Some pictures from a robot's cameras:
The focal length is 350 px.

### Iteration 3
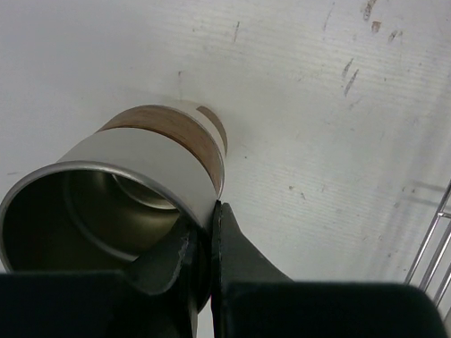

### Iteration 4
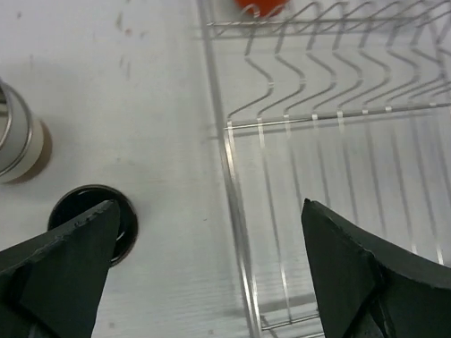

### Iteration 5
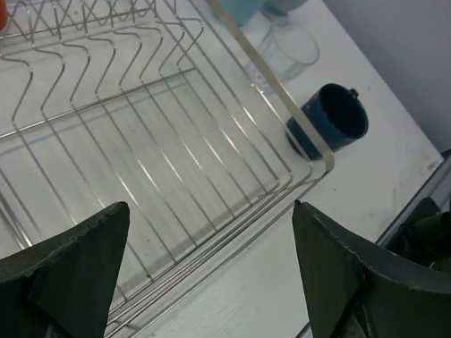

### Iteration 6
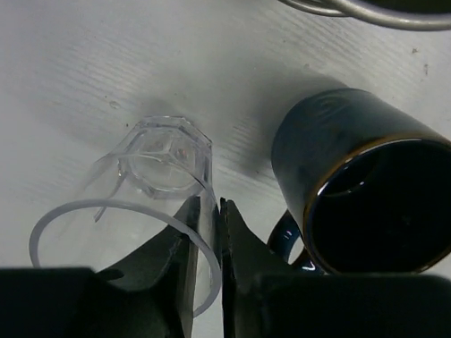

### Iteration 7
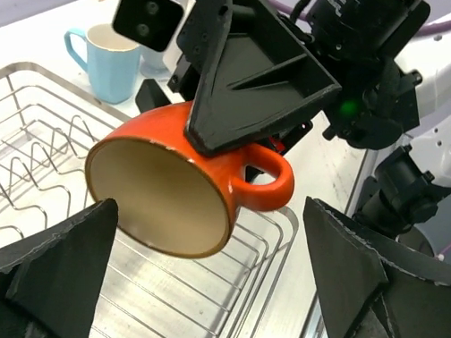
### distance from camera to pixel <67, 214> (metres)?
0.437 m

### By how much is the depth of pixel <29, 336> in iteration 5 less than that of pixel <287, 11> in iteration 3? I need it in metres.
0.167 m

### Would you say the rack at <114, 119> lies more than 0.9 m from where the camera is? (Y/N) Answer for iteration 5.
N

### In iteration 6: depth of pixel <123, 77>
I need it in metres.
0.174 m

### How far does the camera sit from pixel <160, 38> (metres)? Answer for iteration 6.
0.166 m

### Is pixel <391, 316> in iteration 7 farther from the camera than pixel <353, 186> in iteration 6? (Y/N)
N

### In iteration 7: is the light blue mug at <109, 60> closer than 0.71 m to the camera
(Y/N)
Y

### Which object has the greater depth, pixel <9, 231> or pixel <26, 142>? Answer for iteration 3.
pixel <26, 142>

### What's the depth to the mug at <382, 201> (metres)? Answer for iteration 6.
0.167 m

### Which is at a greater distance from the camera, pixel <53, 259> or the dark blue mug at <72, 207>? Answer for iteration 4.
the dark blue mug at <72, 207>

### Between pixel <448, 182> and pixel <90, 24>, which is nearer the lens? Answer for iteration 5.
pixel <90, 24>

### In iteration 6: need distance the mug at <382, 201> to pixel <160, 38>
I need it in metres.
0.132 m

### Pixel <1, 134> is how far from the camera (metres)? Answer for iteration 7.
0.488 m

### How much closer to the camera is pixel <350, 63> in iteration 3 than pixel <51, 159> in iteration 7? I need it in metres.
0.227 m

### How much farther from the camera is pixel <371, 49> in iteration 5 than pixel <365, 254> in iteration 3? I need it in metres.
0.489 m

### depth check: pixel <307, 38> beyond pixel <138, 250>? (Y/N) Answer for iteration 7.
N

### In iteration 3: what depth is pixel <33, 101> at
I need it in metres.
0.281 m

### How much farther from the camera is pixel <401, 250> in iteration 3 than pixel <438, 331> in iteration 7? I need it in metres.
0.225 m

